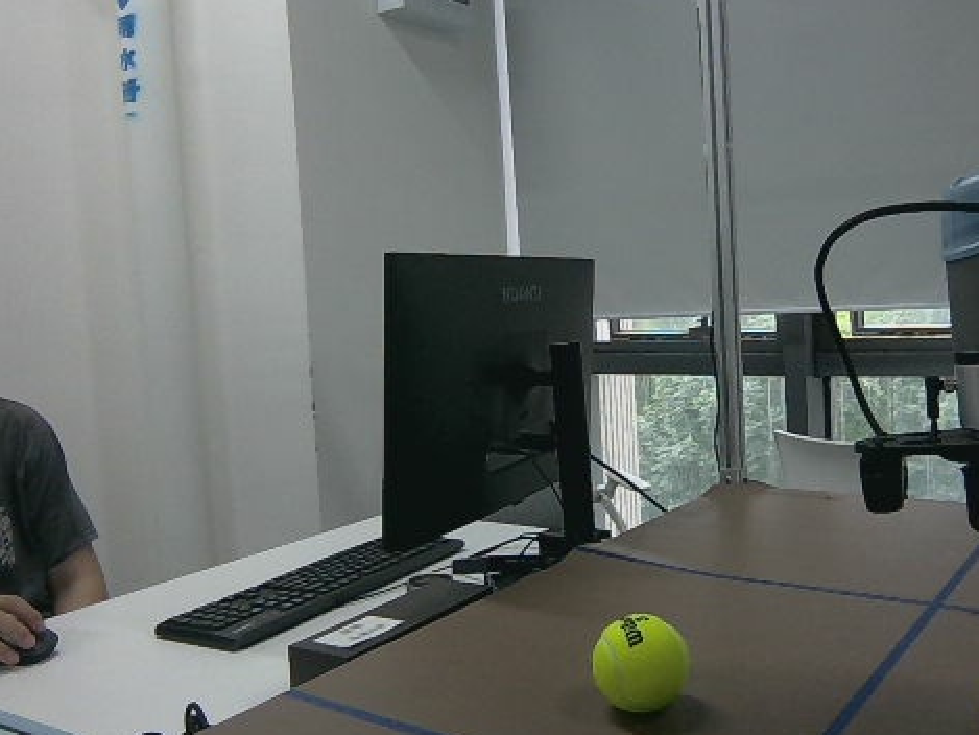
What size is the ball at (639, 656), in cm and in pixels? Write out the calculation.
Physical span ≈ 6.5 cm
Opposite edges: (639, 614), (639, 713)
Span in the image = 713 - 614 = 99 px
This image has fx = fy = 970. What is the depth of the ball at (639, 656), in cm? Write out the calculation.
Distance = focal length * physical span / span in the image = 970 * 6.5 / 99 = 63.7 cm
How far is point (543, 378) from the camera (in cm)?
128.5
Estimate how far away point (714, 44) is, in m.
1.330
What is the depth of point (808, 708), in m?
0.685
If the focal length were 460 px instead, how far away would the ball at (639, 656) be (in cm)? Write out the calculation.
Distance = focal length * physical span / span in the image = 460 * 6.5 / 99 = 30.2 cm
